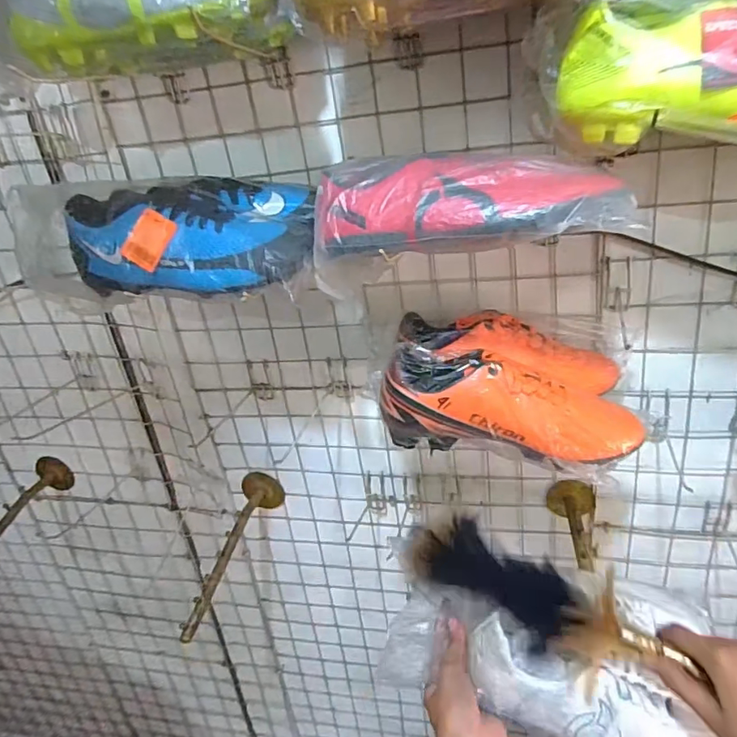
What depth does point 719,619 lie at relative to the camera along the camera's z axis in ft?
2.56

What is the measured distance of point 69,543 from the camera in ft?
3.62

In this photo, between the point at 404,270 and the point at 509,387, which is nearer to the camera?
the point at 509,387

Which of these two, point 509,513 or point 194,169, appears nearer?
point 194,169

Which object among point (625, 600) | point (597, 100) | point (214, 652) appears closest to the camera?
point (597, 100)

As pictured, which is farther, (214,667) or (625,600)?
(214,667)

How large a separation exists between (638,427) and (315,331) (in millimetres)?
432

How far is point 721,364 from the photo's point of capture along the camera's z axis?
599 millimetres

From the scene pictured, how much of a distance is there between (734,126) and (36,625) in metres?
1.57

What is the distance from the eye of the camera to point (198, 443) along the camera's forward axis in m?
0.86

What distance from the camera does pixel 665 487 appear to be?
0.69 meters

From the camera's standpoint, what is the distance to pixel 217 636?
1121mm

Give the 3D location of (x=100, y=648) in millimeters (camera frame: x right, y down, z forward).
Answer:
(-617, 647, 1282)

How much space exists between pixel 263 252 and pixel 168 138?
293mm

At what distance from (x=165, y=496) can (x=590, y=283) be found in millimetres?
800

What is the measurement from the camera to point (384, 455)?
79.8 cm

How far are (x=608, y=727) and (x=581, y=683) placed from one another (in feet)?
0.18

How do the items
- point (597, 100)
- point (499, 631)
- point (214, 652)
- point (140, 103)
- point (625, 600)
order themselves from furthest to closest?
point (214, 652) > point (140, 103) > point (625, 600) > point (499, 631) > point (597, 100)

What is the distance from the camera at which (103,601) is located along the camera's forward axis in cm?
117.8

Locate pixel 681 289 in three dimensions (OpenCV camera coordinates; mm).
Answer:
(374, -95, 569)

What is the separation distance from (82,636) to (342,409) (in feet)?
3.17

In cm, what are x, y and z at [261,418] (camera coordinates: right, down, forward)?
(-16.5, 7.5, 82.3)

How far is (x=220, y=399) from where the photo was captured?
2.697ft
